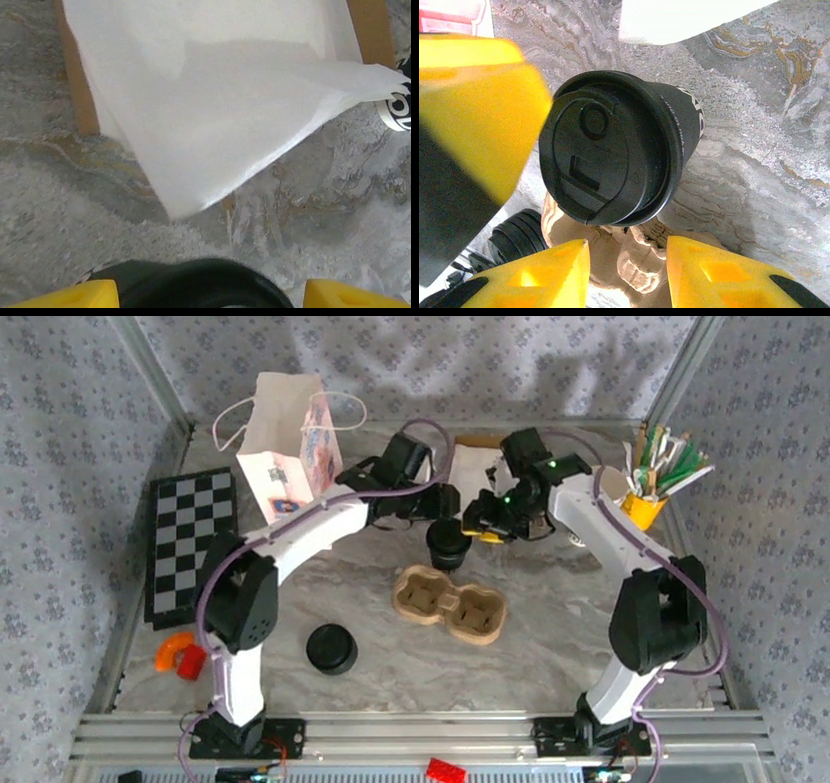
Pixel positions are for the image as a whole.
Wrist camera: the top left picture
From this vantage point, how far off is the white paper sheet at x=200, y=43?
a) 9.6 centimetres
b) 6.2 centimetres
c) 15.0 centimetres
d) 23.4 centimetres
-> d
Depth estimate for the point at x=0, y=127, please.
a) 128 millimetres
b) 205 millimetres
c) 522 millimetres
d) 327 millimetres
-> b
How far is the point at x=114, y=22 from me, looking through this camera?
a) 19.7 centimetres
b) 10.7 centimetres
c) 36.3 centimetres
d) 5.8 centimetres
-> a
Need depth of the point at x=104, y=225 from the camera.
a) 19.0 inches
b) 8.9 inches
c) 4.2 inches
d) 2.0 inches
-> b
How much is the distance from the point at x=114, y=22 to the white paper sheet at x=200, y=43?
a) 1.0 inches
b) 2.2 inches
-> b
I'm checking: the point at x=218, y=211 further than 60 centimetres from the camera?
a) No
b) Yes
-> a
